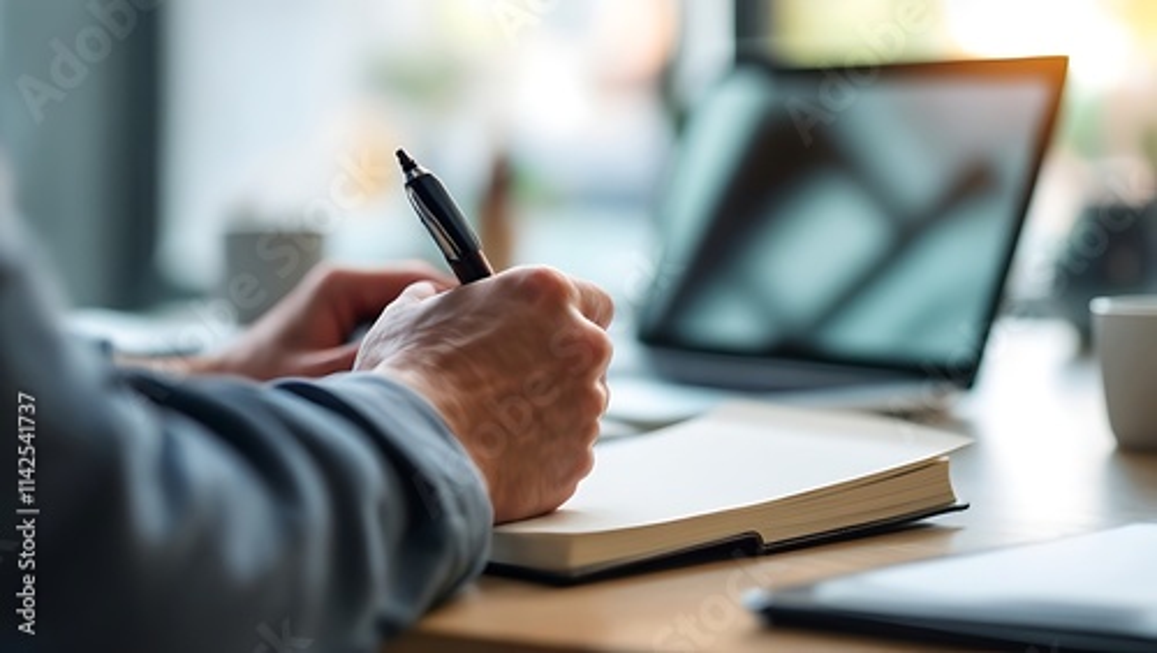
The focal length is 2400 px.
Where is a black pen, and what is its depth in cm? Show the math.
Pixel: (445, 223)
Edges: (399, 151), (480, 276)
Apparent size = sqrt((480 - 399)^2 + (276 - 151)^2) = 149 px
Actual size ≈ 5.7 cm
Depth = focal length * actual size / apparent size = 2400 * 5.7 / 149 = 91.8 cm
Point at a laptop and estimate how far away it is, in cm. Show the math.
Pixel: (836, 235)
Edges: (609, 411), (1063, 72)
Apparent size = sqrt((1063 - 609)^2 + (411 - 72)^2) = 567 px
Actual size ≈ 30.7 cm
Depth = focal length * actual size / apparent size = 2400 * 30.7 / 567 = 129.9 cm
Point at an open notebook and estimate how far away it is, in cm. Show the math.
Pixel: (737, 487)
Edges: (496, 533), (968, 441)
Apparent size = sqrt((968 - 496)^2 + (533 - 441)^2) = 481 px
Actual size ≈ 18.0 cm
Depth = focal length * actual size / apparent size = 2400 * 18.0 / 481 = 89.8 cm
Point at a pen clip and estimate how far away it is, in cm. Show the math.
Pixel: (433, 228)
Edges: (406, 191), (457, 258)
Apparent size = sqrt((457 - 406)^2 + (258 - 191)^2) = 84 px
Actual size ≈ 3.2 cm
Depth = focal length * actual size / apparent size = 2400 * 3.2 / 84 = 91.4 cm
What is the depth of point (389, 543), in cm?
77.3
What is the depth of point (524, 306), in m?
0.870
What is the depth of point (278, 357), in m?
1.147
